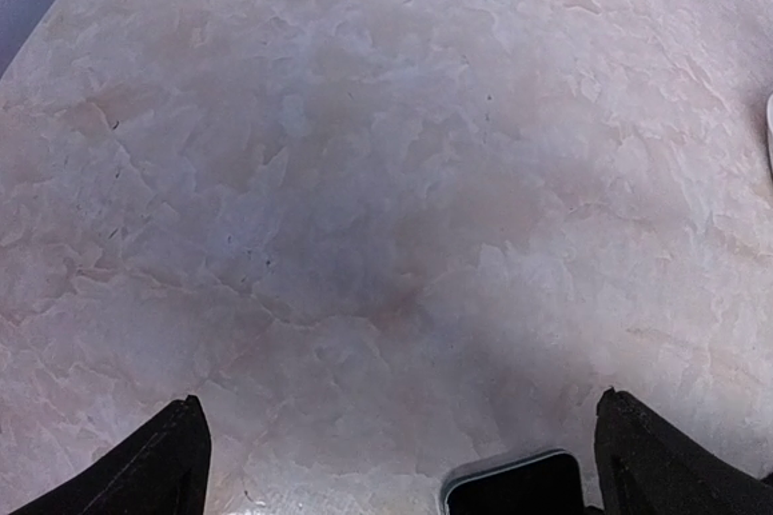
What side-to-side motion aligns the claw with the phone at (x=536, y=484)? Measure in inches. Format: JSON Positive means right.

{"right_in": 2.8}

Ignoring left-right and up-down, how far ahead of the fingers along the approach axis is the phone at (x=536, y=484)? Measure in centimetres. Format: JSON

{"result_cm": 5.3}

